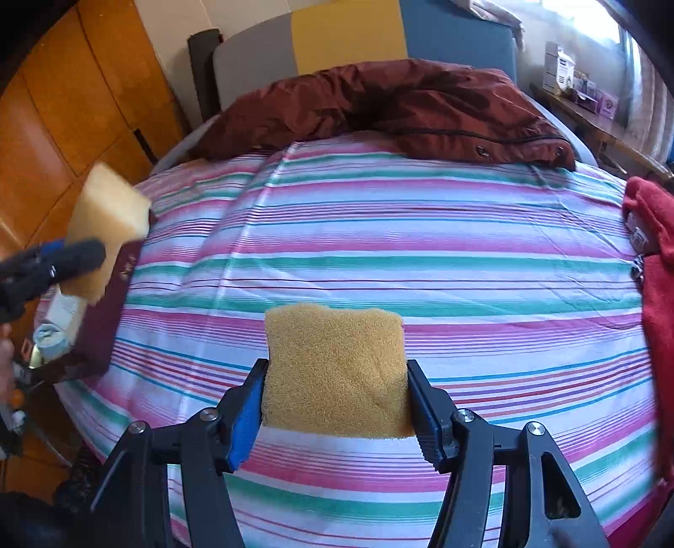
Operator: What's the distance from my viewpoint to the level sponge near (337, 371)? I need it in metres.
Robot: 0.099 metres.
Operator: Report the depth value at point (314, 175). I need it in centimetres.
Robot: 29.5 centimetres.
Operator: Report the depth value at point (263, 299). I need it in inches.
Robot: 8.0 inches.
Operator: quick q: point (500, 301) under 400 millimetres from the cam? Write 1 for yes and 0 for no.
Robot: 1
